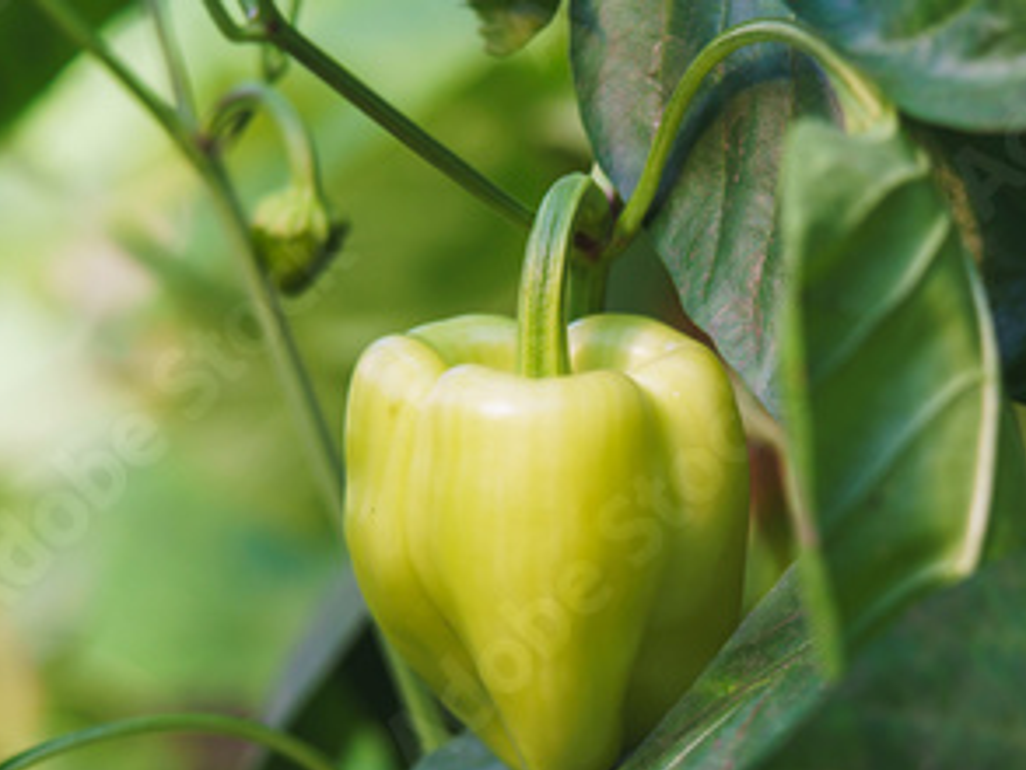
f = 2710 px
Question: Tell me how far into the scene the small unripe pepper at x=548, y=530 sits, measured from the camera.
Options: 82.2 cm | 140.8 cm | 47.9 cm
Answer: 47.9 cm

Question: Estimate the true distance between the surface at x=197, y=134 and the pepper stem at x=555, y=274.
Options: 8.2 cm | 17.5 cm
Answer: 17.5 cm

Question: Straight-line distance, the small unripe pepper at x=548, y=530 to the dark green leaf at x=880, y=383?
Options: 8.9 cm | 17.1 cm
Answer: 8.9 cm

